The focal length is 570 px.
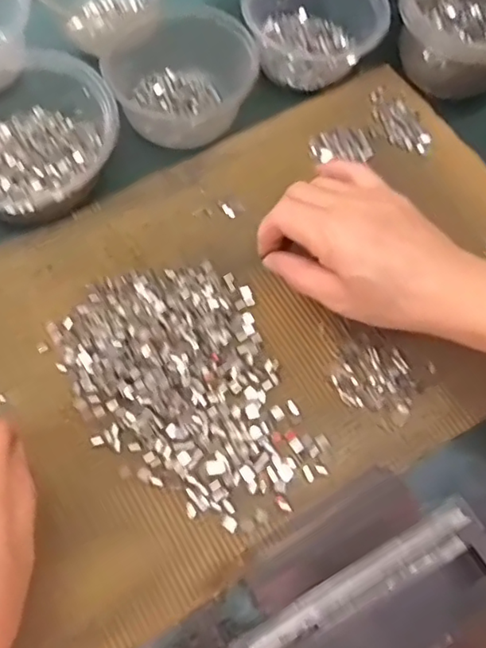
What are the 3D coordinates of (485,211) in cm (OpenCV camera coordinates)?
(17.9, -8.4, 43.7)

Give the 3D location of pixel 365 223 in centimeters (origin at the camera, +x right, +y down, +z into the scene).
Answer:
(6.9, -5.8, 32.9)

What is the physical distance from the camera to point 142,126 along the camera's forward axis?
0.443 metres

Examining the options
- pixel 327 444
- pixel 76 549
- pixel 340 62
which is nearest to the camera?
pixel 76 549

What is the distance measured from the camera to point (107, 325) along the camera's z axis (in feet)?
1.210

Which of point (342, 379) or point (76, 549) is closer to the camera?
point (76, 549)

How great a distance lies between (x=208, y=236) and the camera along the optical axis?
41.0 centimetres

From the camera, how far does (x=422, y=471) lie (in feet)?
1.189

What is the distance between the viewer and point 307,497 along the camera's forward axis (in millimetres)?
348

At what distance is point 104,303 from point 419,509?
9.08 inches

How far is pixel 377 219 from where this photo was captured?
33.1 centimetres

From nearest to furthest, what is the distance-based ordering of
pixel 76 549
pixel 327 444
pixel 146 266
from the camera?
pixel 76 549
pixel 327 444
pixel 146 266

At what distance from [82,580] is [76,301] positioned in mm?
168

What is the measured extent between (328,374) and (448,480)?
0.303ft

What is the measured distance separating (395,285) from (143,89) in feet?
0.899

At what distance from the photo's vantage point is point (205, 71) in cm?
47.3

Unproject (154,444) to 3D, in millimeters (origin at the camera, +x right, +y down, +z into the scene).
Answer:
(-54, 72, 349)

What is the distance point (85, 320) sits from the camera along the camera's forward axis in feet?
1.219

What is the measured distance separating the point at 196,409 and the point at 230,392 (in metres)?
0.024

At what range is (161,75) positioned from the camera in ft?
1.520

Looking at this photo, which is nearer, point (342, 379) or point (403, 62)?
point (342, 379)

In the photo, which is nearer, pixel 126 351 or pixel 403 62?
pixel 126 351

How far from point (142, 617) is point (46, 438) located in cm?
11.3
